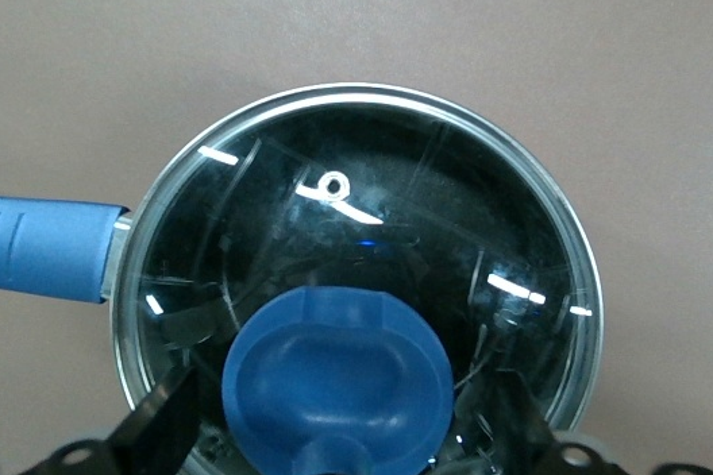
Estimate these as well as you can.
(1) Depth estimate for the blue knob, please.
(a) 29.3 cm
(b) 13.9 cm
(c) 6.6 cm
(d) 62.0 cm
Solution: (b)
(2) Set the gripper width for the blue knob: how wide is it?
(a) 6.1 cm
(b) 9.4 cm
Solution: (a)
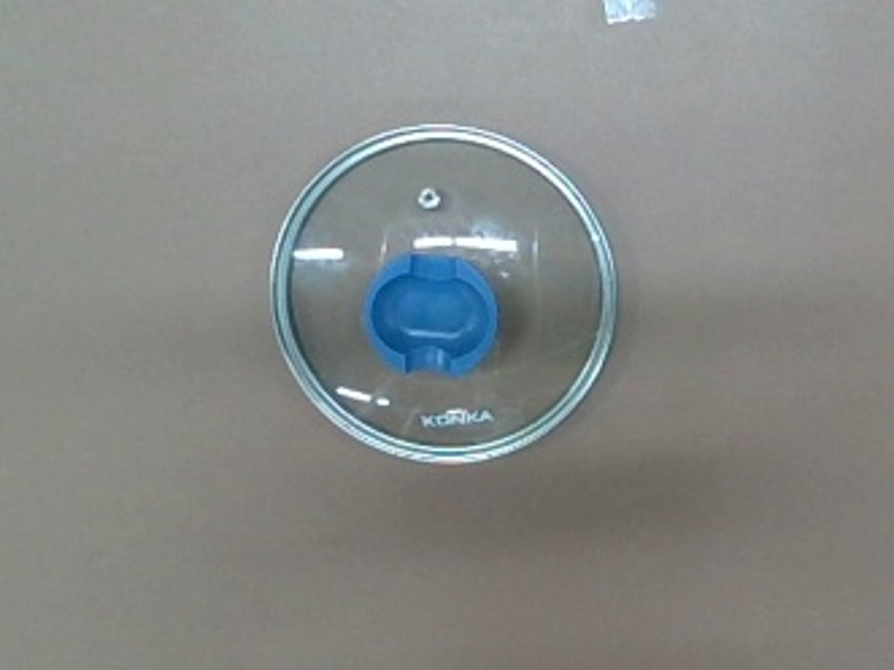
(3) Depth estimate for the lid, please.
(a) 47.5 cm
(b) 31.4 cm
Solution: (a)
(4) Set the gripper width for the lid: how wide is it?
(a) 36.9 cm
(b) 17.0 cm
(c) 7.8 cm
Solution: (b)
